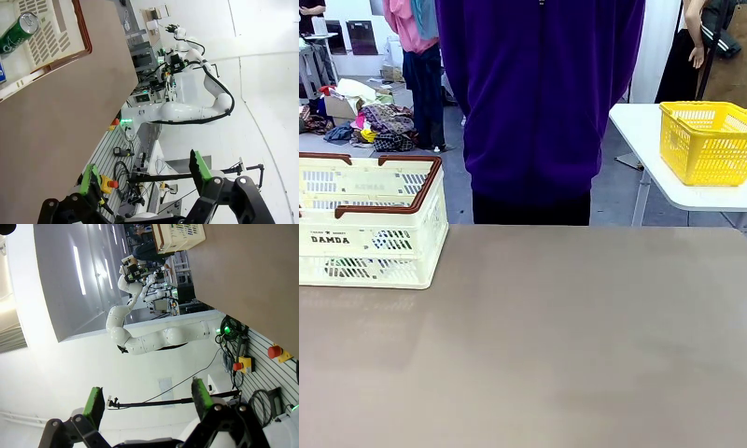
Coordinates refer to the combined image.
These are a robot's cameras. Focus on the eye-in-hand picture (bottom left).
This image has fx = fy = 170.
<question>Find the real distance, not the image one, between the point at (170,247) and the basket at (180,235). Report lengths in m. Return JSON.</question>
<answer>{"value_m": 0.11}</answer>
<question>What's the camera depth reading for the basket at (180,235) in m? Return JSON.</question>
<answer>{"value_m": 0.63}</answer>
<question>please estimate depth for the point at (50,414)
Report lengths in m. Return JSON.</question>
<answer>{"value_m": 2.56}</answer>
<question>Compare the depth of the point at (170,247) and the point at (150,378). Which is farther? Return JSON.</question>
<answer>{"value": "point at (150,378)"}</answer>
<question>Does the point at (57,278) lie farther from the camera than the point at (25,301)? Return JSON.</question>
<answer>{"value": true}</answer>
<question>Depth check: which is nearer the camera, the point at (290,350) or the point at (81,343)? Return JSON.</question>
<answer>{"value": "point at (290,350)"}</answer>
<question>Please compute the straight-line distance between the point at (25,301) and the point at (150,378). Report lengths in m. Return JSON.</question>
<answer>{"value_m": 2.14}</answer>
